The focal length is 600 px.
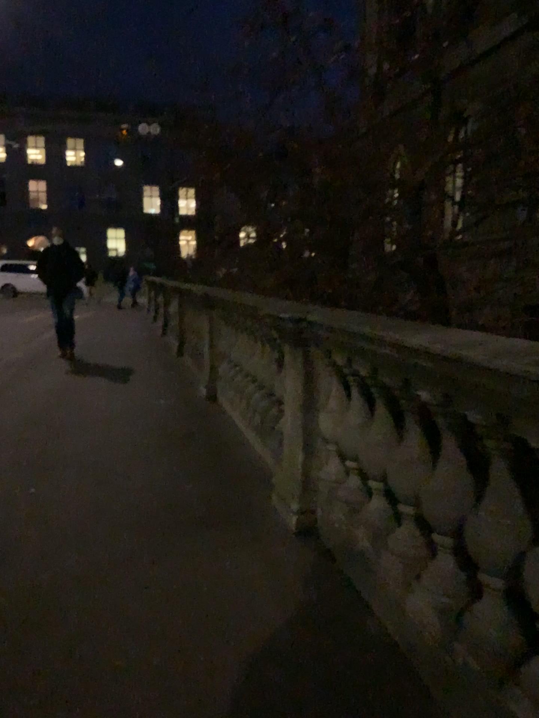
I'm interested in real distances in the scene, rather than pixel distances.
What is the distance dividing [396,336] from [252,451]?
7.86ft

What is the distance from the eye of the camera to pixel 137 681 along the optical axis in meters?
1.87

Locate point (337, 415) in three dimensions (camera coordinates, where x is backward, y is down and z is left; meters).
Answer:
(-2.68, 0.28, -0.30)

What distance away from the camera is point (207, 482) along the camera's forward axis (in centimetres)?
354

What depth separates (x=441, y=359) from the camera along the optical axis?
156 centimetres

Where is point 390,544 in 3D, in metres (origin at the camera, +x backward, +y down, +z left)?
(-2.20, 0.70, -0.44)

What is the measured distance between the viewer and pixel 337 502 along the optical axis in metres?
2.65

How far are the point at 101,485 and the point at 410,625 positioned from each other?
2.15 metres

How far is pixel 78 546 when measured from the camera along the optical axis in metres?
2.77

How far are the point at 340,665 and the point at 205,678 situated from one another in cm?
43

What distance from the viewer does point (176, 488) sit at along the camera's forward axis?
3463 mm

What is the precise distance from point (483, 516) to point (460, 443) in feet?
0.72

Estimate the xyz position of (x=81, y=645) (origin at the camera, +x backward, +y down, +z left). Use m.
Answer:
(-2.06, 1.01, 0.64)

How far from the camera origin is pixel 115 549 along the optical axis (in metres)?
2.73

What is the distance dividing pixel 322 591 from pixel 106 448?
2.29 m

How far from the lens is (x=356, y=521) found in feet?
8.07

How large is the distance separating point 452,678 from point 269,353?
2623 mm

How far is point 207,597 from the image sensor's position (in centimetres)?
233
